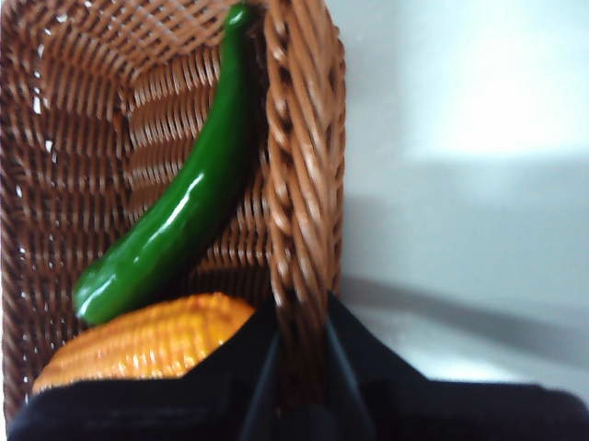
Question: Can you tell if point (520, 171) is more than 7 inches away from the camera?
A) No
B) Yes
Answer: A

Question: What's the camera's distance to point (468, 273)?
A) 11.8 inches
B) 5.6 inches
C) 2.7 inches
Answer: B

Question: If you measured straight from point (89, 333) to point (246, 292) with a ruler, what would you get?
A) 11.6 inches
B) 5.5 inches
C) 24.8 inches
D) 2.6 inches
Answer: D

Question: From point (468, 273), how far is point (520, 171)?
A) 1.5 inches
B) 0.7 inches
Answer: A

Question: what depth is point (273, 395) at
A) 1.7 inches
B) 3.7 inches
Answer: B

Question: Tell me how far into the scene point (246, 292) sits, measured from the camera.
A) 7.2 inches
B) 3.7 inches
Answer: A

